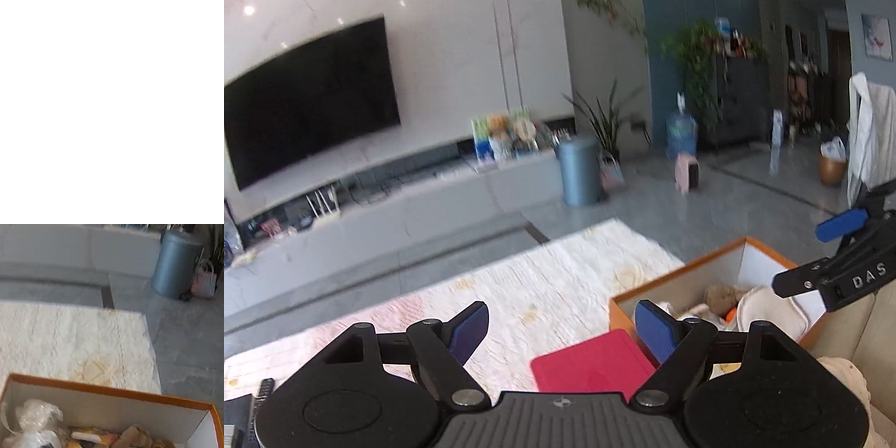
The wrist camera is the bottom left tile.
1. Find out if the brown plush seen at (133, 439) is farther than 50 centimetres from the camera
no
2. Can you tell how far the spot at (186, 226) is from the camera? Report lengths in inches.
75.6 inches
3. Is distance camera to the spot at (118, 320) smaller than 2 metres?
yes
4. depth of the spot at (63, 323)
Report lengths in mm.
656 millimetres
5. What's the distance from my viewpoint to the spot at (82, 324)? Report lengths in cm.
66.9 centimetres
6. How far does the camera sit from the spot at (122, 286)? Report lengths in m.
1.774 metres
